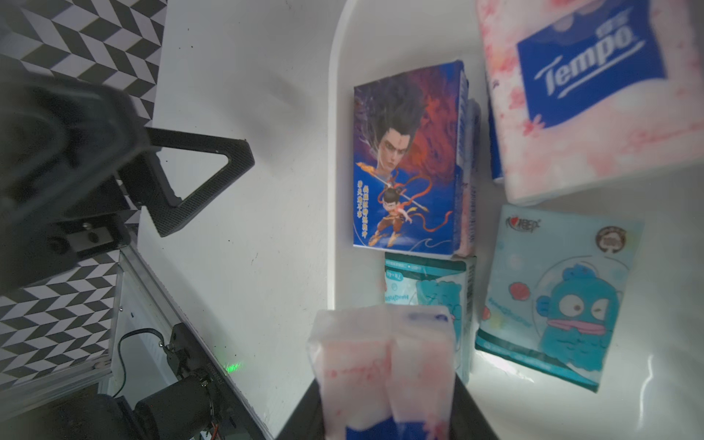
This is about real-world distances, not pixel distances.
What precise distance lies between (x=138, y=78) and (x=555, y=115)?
0.480 m

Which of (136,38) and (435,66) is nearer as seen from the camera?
(435,66)

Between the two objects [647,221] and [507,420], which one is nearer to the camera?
[647,221]

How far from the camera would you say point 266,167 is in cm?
22.9

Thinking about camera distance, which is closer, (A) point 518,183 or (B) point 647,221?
(A) point 518,183

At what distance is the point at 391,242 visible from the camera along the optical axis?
0.393ft

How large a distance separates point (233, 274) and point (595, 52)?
309 mm

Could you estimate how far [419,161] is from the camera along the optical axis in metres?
0.111

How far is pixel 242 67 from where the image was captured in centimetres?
24.0

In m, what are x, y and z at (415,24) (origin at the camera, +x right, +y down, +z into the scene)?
(0.028, -0.100, 0.130)

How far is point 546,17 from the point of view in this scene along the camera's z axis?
2.96 inches

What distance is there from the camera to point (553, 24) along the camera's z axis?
74 mm

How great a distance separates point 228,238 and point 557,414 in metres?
0.301

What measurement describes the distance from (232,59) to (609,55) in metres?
0.292

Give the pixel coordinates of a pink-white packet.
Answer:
(385, 354)

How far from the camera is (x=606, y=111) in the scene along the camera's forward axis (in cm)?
6.9

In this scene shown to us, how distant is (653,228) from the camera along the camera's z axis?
110 millimetres

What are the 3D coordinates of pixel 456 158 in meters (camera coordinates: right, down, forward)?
(0.040, -0.027, 0.104)
